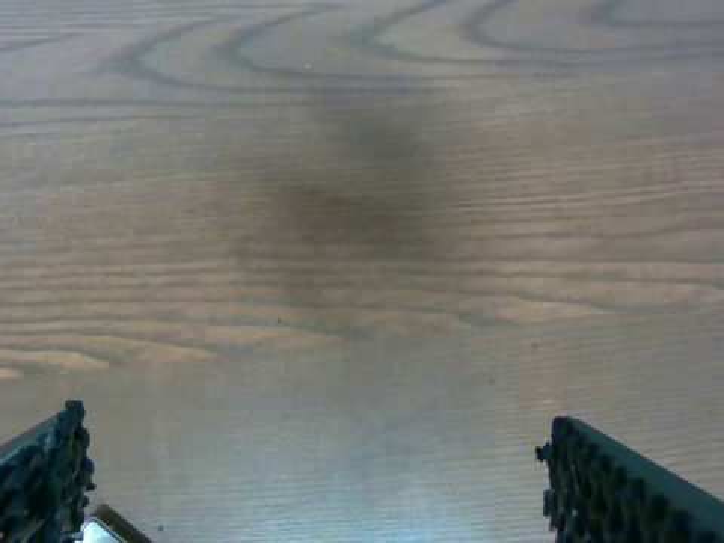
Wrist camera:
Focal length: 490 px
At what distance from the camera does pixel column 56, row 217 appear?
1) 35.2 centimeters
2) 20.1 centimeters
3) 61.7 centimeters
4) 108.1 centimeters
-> 1
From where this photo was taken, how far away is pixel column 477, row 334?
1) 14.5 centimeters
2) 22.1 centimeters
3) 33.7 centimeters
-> 3
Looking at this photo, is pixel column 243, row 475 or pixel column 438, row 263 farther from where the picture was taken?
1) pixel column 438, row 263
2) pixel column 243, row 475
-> 1
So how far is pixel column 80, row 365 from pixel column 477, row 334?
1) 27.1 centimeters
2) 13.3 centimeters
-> 1
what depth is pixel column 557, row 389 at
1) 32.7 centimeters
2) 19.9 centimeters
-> 1
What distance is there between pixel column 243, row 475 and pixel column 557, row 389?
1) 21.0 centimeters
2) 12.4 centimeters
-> 1
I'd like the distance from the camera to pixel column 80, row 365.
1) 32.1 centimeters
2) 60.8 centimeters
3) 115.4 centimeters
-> 1
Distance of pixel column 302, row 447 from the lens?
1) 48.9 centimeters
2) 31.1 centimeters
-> 2
